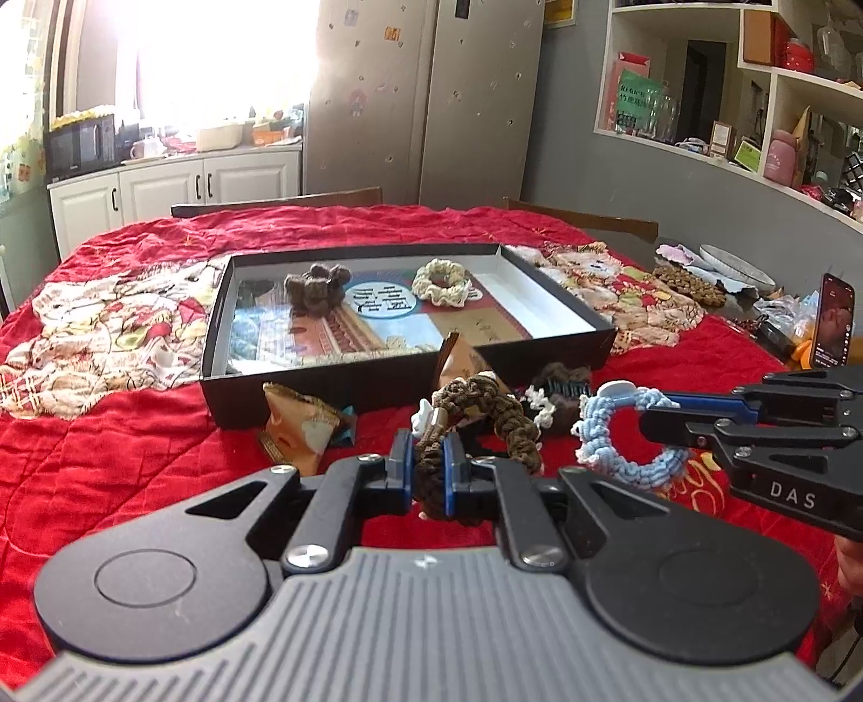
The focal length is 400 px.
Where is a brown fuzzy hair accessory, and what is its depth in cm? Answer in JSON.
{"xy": [316, 293], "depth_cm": 33.9}
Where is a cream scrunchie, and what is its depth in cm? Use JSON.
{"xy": [453, 296], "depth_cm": 38.2}
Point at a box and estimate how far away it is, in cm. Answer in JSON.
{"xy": [528, 323], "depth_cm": 37.9}
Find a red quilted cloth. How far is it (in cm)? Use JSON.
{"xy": [142, 452], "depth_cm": 20.1}
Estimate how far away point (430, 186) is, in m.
1.496
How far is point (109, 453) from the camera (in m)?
0.191
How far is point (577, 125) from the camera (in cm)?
130.2
